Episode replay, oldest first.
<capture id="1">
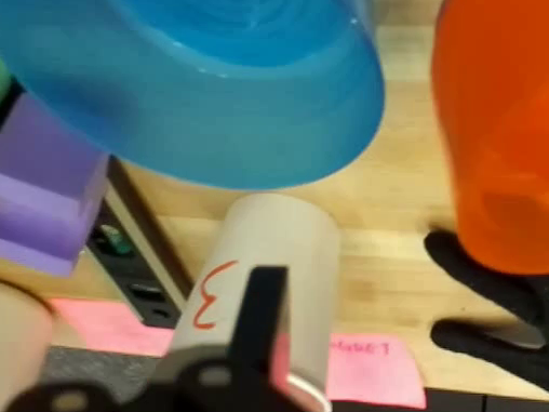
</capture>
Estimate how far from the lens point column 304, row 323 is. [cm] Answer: 33.4 cm.
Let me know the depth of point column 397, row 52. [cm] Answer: 27.7 cm.
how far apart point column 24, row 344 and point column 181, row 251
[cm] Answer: 15.7 cm.
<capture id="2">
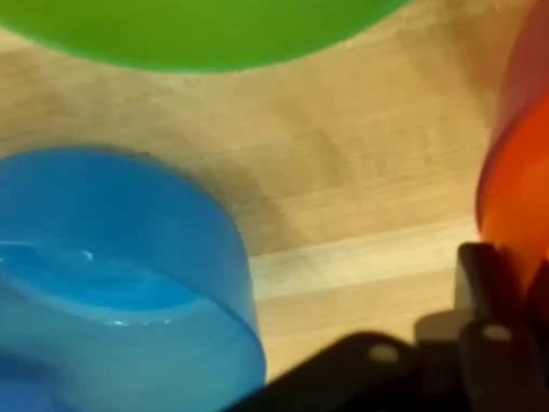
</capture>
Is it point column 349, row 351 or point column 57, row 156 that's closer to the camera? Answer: Point column 349, row 351.
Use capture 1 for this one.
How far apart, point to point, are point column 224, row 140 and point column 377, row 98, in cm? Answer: 8.0 cm.
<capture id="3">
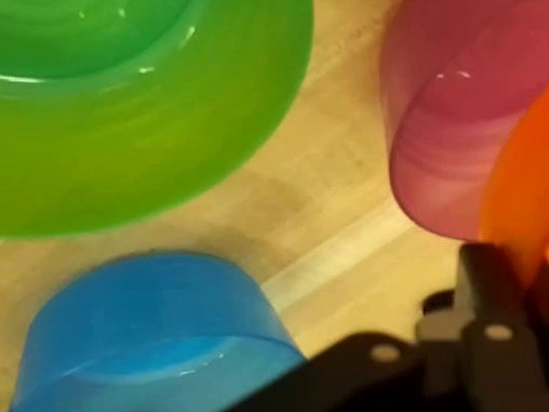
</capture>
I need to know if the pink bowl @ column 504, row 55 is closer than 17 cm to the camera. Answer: Nope.
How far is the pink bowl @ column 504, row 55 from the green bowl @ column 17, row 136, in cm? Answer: 15.8 cm.
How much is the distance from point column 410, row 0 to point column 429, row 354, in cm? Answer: 14.5 cm.
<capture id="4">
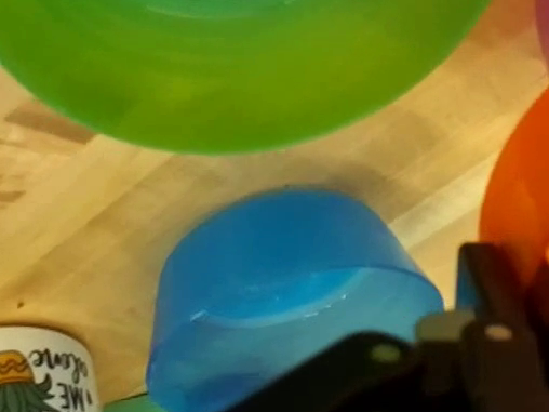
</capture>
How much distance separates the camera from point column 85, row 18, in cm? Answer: 20.5 cm.
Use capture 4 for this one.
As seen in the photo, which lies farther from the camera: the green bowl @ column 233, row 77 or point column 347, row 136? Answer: Point column 347, row 136.
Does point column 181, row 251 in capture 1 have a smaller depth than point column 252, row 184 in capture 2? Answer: Nope.
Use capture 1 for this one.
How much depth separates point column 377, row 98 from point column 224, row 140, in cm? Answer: 6.4 cm.
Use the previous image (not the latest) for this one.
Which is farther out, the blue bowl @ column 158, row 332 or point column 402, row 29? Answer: The blue bowl @ column 158, row 332.
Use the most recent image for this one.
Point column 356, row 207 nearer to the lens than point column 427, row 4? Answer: Nope.
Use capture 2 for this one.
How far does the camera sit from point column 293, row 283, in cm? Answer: 29.7 cm.
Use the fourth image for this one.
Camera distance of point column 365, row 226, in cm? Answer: 30.4 cm.
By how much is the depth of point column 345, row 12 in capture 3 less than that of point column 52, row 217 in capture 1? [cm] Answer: 9.7 cm.
